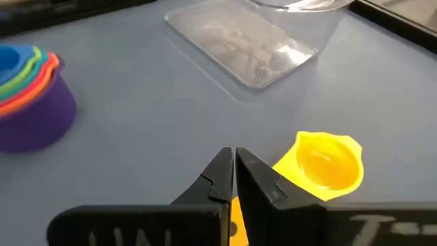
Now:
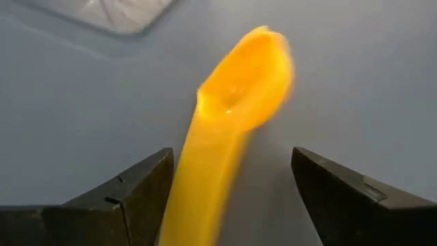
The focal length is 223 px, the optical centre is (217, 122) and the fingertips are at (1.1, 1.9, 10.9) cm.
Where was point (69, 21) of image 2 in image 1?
[220, 69]
